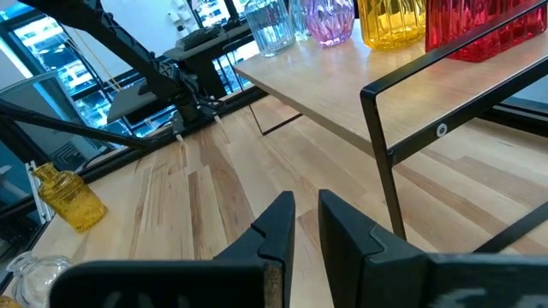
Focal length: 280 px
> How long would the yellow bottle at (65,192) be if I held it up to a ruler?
approximately 0.130 meters
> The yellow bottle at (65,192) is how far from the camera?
approximately 0.473 meters
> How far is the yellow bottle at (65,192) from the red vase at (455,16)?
approximately 0.589 meters
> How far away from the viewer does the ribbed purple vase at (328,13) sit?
approximately 0.335 meters
